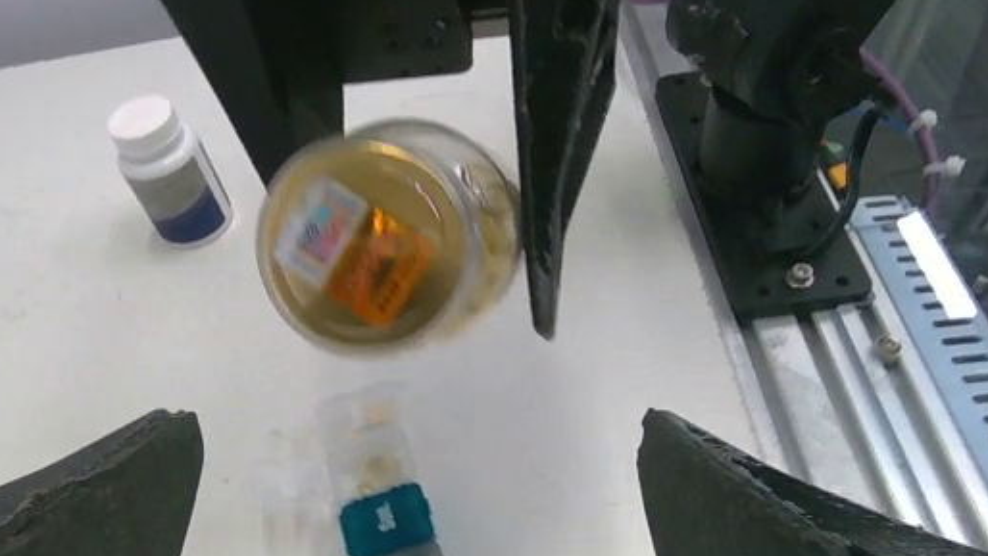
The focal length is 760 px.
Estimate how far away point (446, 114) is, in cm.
52.2
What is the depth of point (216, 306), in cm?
45.1
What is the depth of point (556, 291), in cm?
18.7
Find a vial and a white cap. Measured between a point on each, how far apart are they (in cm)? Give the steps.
Vial: pixel (164, 158), depth ≈ 43.3 cm
White cap: pixel (147, 124), depth ≈ 42.4 cm
Gap in the image plane ≈ 1.9 cm
Depth gap = 43.3 - 42.4 = 0.9 cm
Straight-line distance = √(gap in the image plane² + depth gap²) = √(1.9² + 0.9²) = 2.1 cm
